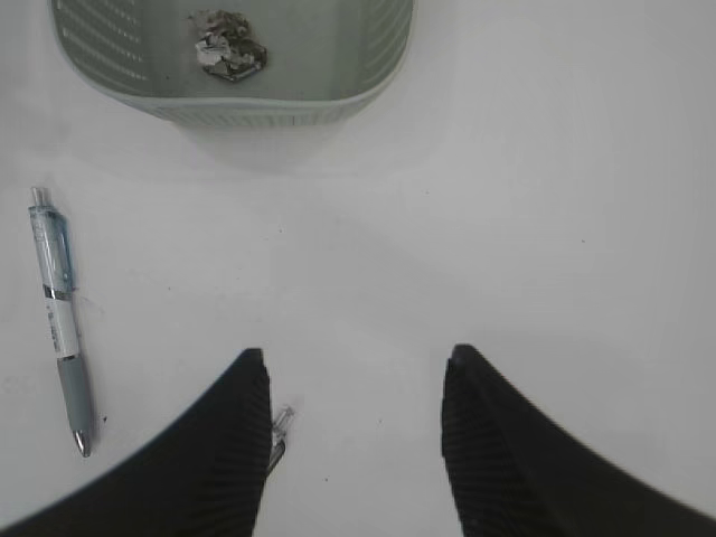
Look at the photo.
Query: how far left or right do the fingers have to go to be in line with the blue-grey pen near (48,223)
(A) right: 16.4 cm
(B) left: 16.4 cm
Result: (B) left: 16.4 cm
Query: Estimate how much forward motion is left before the fingertips draw level with the blue-grey pen.
(A) 18.5 cm
(B) 9.3 cm
(C) 36.8 cm
(D) 4.7 cm
Result: (A) 18.5 cm
